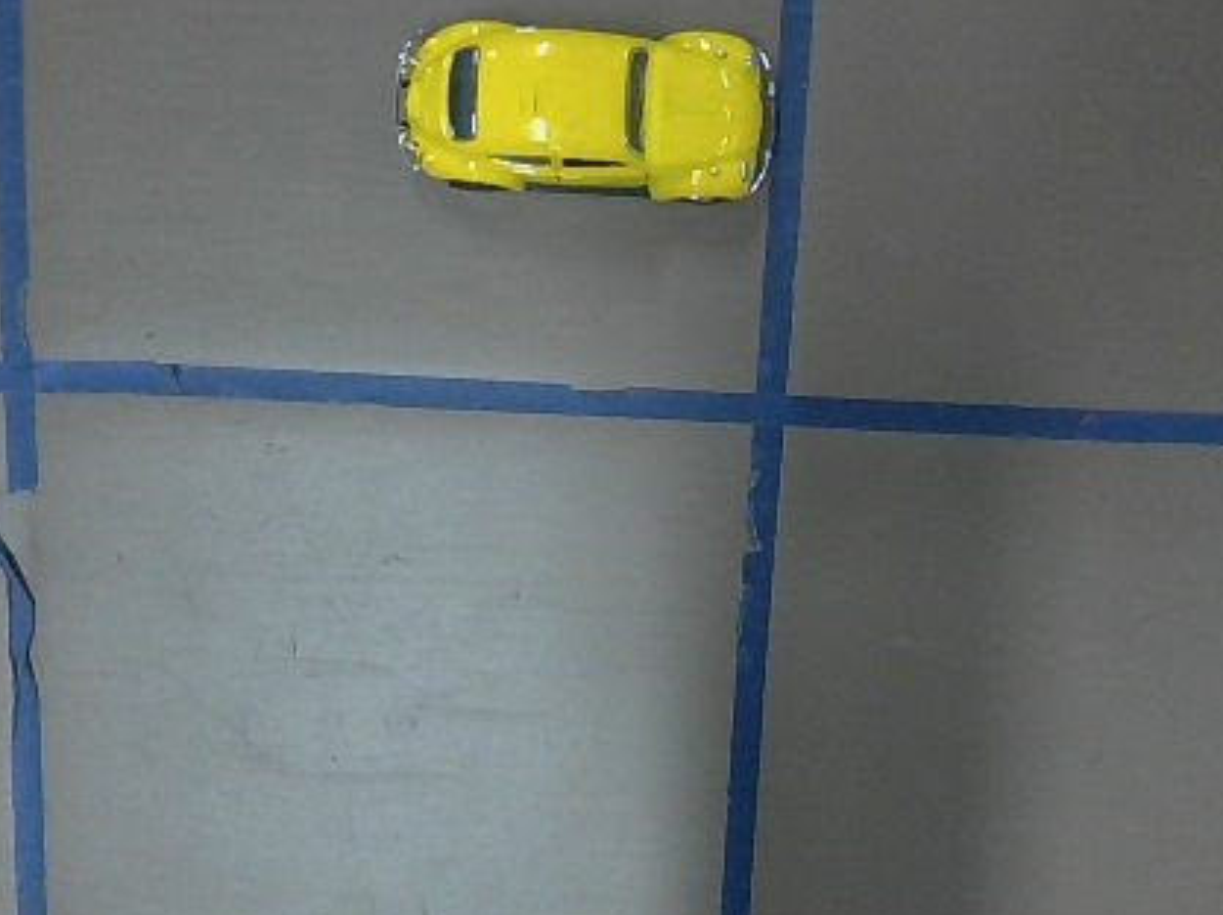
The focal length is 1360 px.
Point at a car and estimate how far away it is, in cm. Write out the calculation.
Position in the image: (505, 104)
Endpoints: (396, 103), (771, 119)
Apparent size = √((771 - 396)² + (119 - 103)²) = 375 px
Physical size ≈ 11.2 cm
Distance = focal length × physical size / apparent size = 1360 × 11.2 / 375 = 40.6 cm
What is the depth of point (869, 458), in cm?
44.2
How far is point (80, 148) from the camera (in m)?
0.426
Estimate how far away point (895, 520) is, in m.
0.445
